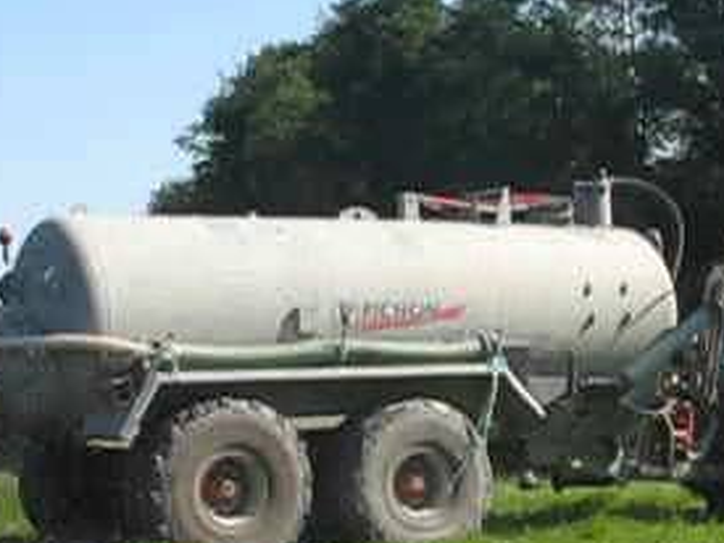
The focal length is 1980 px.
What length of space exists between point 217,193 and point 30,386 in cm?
2799

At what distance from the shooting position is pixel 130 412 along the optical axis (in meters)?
13.1

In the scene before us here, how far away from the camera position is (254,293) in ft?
45.4

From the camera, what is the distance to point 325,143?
37.1 metres

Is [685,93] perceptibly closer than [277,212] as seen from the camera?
Yes

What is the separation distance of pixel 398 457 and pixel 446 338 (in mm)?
1044

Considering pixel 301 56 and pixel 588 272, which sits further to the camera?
pixel 301 56

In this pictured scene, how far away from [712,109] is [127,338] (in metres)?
18.9

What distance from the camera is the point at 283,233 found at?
14.3 metres

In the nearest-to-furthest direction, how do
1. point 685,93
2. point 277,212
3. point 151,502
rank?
point 151,502, point 685,93, point 277,212

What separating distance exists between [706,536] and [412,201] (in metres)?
3.99

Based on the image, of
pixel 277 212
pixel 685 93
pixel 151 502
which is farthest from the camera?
pixel 277 212

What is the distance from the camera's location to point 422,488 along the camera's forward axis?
14.2 meters

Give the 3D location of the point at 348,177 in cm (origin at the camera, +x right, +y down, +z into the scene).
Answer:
(-23, -171, 3661)

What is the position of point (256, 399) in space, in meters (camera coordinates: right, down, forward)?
(-0.73, 0.89, 13.85)

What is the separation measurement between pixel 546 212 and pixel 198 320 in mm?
3998

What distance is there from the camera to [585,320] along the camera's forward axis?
15286 millimetres

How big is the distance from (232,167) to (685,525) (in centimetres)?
2872

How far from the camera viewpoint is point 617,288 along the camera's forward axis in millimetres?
15487

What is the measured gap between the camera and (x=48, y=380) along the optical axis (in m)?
13.8

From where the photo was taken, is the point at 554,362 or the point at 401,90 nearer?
the point at 554,362

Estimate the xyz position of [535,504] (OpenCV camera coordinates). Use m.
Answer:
(1.45, 1.95, 16.45)

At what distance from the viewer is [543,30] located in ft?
116
